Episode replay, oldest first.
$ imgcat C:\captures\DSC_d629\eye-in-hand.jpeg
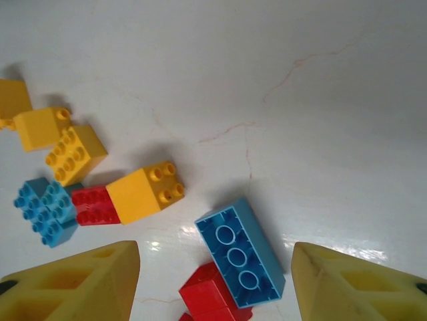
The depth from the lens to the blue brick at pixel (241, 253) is 17.1 cm.
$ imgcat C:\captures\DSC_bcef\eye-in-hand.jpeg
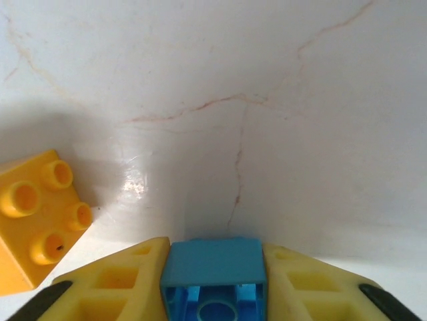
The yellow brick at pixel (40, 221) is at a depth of 7.5 cm.
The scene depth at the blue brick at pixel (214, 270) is 7.6 cm.
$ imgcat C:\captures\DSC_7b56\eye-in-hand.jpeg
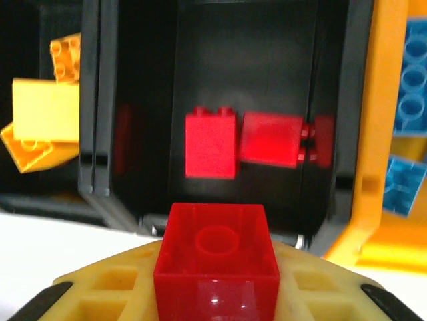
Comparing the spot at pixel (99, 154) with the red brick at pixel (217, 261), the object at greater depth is the spot at pixel (99, 154).
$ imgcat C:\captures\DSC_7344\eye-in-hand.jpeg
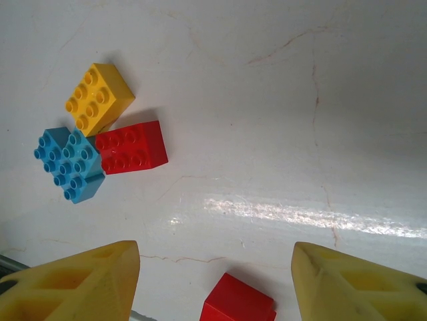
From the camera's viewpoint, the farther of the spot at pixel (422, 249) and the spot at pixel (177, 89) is the spot at pixel (177, 89).
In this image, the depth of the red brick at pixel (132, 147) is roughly 18.2 cm.
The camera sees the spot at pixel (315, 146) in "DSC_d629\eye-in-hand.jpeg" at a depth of 15.7 cm.
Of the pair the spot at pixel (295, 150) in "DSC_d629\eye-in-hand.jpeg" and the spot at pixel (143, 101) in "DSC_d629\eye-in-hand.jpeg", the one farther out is the spot at pixel (143, 101) in "DSC_d629\eye-in-hand.jpeg".
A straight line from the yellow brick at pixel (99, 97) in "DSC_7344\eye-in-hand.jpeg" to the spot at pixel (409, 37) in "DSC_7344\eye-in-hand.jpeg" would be 18.1 cm long.
